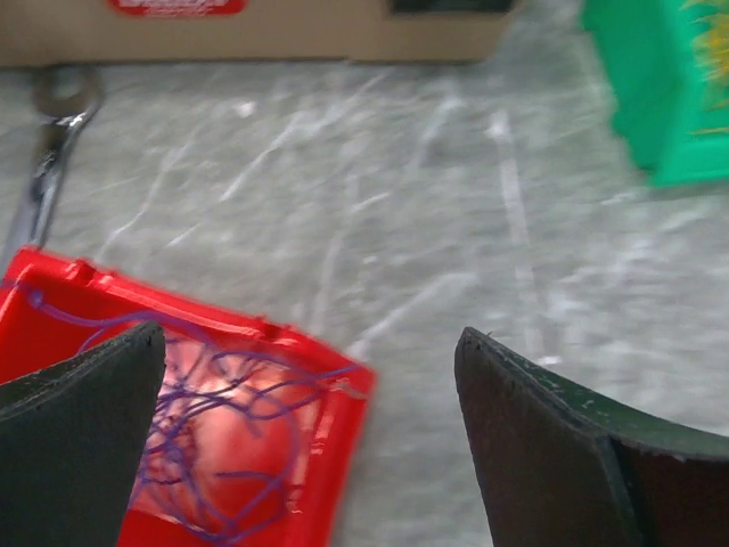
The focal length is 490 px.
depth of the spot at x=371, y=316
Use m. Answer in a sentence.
Along the camera's viewing axis, the spot at x=371, y=316 is 0.305 m out.

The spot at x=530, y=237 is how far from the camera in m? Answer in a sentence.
The spot at x=530, y=237 sits 0.334 m from the camera.

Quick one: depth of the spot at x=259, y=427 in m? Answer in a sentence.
Measured from the camera, the spot at x=259, y=427 is 0.277 m away.

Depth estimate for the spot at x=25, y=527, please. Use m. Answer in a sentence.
Seen from the camera, the spot at x=25, y=527 lies at a depth of 0.077 m.

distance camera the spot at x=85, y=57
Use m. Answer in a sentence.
The spot at x=85, y=57 is at a depth of 0.313 m.

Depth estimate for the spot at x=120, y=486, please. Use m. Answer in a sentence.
The z-distance from the camera to the spot at x=120, y=486 is 0.113 m.

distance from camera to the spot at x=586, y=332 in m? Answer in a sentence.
Measured from the camera, the spot at x=586, y=332 is 0.320 m away.

